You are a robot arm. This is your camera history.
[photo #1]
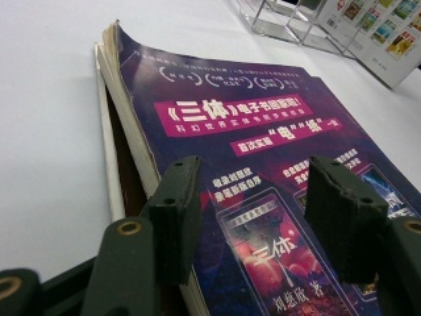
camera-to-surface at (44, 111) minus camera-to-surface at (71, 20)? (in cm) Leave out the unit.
-6.9
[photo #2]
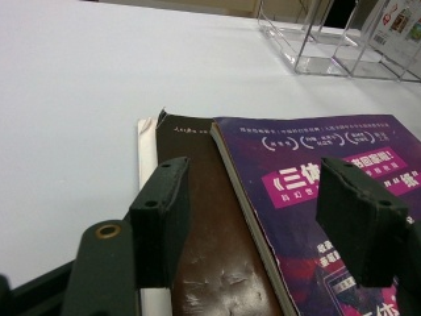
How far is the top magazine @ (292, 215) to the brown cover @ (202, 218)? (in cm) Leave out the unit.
5.2
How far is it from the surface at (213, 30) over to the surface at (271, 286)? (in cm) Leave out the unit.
34.3
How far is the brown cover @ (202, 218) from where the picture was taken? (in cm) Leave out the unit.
16.6
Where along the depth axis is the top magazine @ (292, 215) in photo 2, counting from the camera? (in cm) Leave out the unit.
16.2
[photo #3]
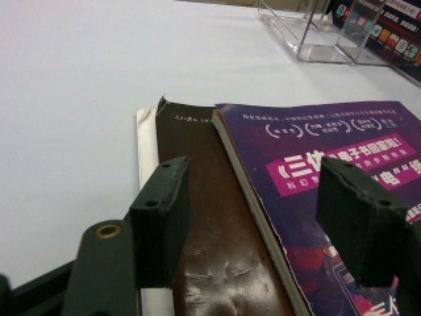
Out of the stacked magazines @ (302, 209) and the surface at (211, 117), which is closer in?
stacked magazines @ (302, 209)
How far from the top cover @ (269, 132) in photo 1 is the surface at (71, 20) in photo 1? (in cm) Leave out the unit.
17.6
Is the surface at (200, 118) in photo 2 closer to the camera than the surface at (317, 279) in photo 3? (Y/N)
N.
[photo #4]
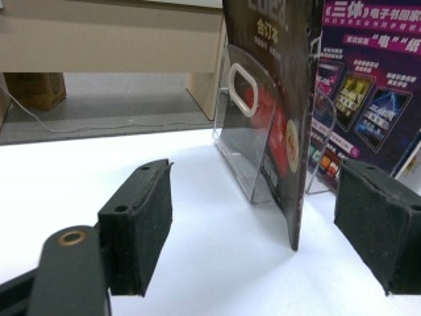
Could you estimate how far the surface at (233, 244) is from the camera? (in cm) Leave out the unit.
28.7
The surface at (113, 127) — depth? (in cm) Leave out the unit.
169.8
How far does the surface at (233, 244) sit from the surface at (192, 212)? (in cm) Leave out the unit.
5.8
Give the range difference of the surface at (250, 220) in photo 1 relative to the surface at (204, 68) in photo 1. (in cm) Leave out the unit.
-8.8
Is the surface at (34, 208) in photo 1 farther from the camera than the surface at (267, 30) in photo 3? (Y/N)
N.
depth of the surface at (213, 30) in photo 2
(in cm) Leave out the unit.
38.7
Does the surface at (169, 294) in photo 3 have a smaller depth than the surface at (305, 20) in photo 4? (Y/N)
Y.
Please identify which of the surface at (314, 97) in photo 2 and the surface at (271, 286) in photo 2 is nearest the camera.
surface at (271, 286) in photo 2
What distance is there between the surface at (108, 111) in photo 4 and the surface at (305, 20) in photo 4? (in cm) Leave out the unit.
183.4
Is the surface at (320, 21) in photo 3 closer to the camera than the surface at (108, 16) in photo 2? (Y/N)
N.
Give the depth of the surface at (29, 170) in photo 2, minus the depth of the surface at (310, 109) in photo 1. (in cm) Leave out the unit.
-4.6
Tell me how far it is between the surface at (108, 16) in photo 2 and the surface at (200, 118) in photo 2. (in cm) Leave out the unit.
23.0
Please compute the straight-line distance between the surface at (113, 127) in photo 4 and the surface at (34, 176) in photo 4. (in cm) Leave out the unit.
141.8
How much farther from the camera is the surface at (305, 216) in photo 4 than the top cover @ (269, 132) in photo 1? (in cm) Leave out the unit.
14.2
